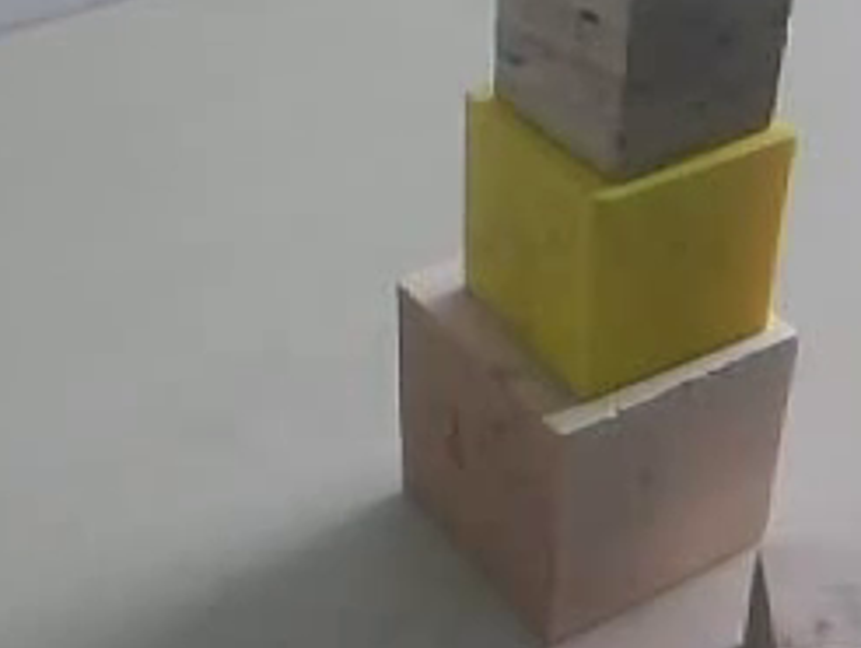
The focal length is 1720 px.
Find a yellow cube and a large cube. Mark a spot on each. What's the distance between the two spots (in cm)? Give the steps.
Yellow cube: at (621, 274), depth ≈ 41.8 cm
Large cube: at (589, 502), depth ≈ 45.4 cm
Gap in the image plane ≈ 5.5 cm
Depth gap = 45.4 - 41.8 = 3.6 cm
Straight-line distance = √(gap in the image plane² + depth gap²) = √(5.5² + 3.6²) = 6.6 cm
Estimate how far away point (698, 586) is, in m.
0.506
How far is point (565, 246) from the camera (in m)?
0.417
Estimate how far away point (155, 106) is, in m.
0.693
